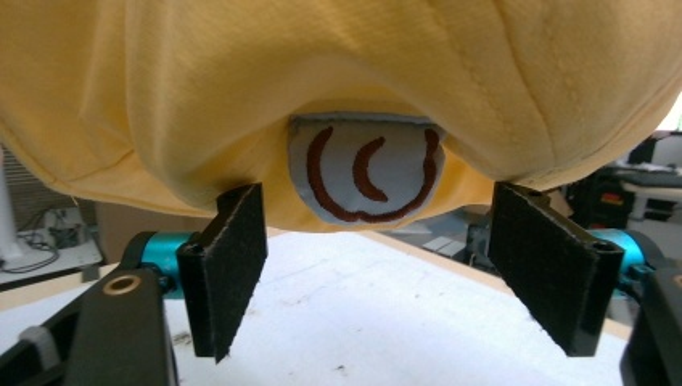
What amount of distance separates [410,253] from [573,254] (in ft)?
1.628

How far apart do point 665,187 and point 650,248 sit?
4.563 ft

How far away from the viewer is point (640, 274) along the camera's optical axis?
0.248 feet

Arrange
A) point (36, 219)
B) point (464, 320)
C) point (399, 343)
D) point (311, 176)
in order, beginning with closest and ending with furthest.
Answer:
1. point (311, 176)
2. point (399, 343)
3. point (464, 320)
4. point (36, 219)

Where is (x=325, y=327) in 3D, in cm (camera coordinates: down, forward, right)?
(14.1, 36.4, -1.6)

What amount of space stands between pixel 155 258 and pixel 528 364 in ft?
1.156

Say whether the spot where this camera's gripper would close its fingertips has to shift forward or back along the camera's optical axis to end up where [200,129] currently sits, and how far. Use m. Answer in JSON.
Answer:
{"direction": "back", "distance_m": 0.036}

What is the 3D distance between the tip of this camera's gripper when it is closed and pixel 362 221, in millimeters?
3

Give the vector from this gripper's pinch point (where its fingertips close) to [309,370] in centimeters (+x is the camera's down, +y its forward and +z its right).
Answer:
(14.9, 19.2, -3.6)

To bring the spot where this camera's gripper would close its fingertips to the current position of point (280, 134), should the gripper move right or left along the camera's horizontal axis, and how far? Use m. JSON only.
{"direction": "left", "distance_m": 0.028}

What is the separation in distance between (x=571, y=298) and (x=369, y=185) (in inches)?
2.27

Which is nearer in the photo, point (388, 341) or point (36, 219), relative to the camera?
point (388, 341)

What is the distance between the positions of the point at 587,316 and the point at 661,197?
1392 millimetres

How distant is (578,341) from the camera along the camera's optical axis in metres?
0.075

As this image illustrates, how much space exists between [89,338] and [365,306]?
37.3 cm

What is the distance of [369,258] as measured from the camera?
532 millimetres

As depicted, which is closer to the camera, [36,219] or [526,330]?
[526,330]

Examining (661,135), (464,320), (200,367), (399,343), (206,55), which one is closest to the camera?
(206,55)

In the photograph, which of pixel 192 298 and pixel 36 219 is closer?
pixel 192 298

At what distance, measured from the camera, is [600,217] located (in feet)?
7.611

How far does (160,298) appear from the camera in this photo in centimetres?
6.3

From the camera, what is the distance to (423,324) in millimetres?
375

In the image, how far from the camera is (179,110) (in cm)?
7.3

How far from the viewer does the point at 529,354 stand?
332 millimetres

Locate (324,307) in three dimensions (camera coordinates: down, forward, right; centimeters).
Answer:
(13.2, 39.9, -1.9)

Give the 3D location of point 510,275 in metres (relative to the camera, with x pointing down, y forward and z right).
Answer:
(0.024, 0.102, 0.049)

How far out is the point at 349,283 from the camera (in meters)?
0.454
